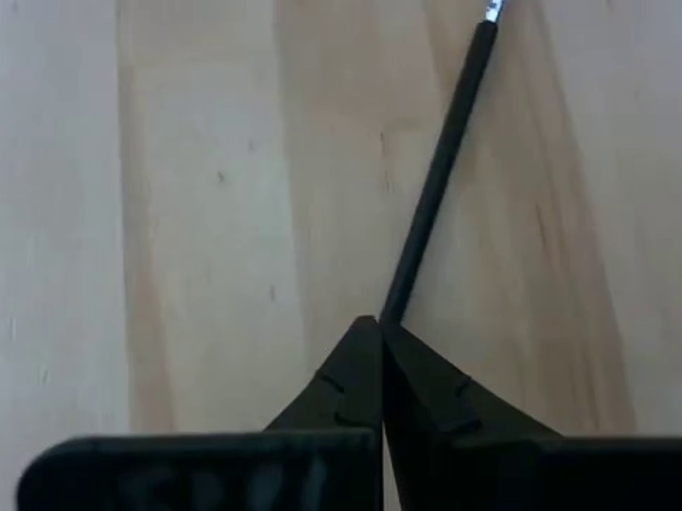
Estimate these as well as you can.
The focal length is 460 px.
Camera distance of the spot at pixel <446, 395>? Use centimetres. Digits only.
7.0

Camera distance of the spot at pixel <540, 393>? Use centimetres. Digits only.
11.1

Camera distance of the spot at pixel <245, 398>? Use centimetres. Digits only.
11.3

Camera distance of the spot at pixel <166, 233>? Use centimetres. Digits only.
12.0

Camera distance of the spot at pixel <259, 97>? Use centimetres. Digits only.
12.6

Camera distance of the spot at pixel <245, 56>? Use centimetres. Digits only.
12.8

